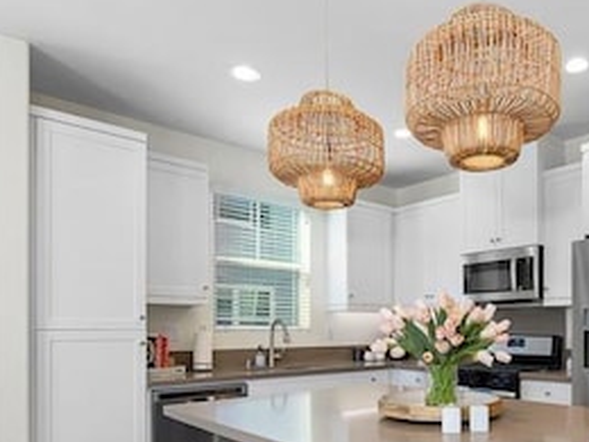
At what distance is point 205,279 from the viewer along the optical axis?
4.09 meters

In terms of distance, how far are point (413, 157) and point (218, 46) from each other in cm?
203

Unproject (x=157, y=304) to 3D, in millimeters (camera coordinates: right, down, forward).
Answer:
(-911, 628, 4180)

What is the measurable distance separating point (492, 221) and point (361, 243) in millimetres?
1251

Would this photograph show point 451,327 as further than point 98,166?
No

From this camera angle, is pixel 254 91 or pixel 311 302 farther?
pixel 311 302

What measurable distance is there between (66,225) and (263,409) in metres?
1.81

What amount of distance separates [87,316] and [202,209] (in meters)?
1.12

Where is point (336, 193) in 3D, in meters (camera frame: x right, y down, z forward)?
(0.21, -0.10, 2.54)

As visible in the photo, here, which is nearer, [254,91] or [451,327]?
[451,327]

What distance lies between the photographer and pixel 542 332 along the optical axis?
4003 mm

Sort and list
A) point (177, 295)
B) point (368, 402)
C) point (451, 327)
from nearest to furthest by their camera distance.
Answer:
point (451, 327)
point (368, 402)
point (177, 295)

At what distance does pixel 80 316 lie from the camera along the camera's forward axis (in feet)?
11.0

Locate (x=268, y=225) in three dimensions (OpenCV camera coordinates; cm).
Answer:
(-16, 7, 484)

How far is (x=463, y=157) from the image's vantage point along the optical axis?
1.88 m

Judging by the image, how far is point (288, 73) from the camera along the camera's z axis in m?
3.41

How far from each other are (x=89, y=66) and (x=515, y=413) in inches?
117

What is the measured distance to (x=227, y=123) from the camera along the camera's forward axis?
428cm

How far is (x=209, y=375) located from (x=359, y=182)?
1928mm

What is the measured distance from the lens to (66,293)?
3.35m

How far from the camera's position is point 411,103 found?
75.0 inches

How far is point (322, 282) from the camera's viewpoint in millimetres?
4998

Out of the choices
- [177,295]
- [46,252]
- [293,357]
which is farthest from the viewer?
[293,357]
